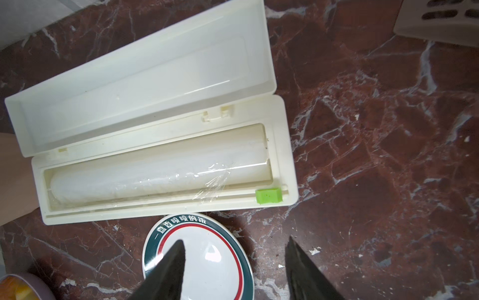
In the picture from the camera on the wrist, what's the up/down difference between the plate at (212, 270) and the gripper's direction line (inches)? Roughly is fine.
Down by 7 in.

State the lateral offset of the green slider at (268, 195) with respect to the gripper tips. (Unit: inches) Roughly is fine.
Right by 1 in.

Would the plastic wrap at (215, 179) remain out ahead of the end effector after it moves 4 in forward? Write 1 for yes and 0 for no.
0

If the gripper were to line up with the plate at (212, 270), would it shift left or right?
Left.

